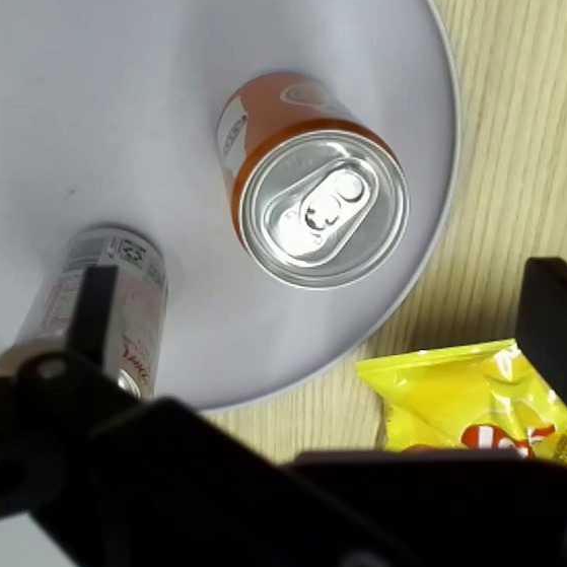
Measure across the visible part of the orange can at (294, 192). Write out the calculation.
True size ≈ 5.4 cm
Edges: (245, 247), (358, 122)
Size in pixels = sqrt((358 - 245)^2 + (247 - 122)^2) = 169 px
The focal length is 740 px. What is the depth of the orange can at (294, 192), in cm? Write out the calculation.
Depth = focal length * true size / size in pixels = 740 * 5.4 / 169 = 23.6 cm
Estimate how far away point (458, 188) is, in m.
0.337
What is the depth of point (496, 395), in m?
0.326
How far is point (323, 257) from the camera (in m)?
0.241
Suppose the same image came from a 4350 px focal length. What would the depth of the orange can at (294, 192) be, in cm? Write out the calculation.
Depth = focal length * true size / size in pixels = 4350 * 5.4 / 169 = 139.0 cm
